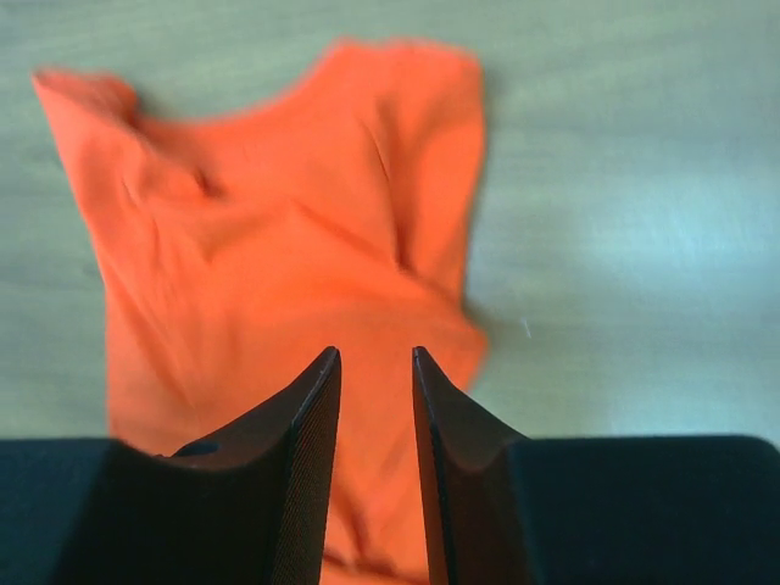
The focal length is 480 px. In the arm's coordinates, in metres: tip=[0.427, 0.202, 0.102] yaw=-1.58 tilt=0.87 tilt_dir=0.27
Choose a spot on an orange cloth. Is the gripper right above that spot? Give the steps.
Orange cloth: at (266, 234)
Going straight down, the gripper lands at: (436, 328)
Offset right in the image ≈ -0.087 m
Offset up in the image ≈ 0.047 m
Image right, in the arm's axes = (cos(yaw), sin(yaw)) = (cos(-1.58), sin(-1.58)) = (-0.009, -1.000)
Image up, in the arm's axes = (-sin(yaw), cos(yaw)) = (1.000, -0.009)
Move = offset right × image right + offset up × image up = -0.087 × (-0.009, -1.000) + 0.047 × (1.000, -0.009) = (0.048, 0.087) m
New position = tip + move = (0.427, 0.202) + (0.048, 0.087) = (0.475, 0.289) m
Length of the move = √(0.048² + 0.087²) = 0.099 m
Lined up (within 0.02 m)? 0.099 ≥ 0.02, so no
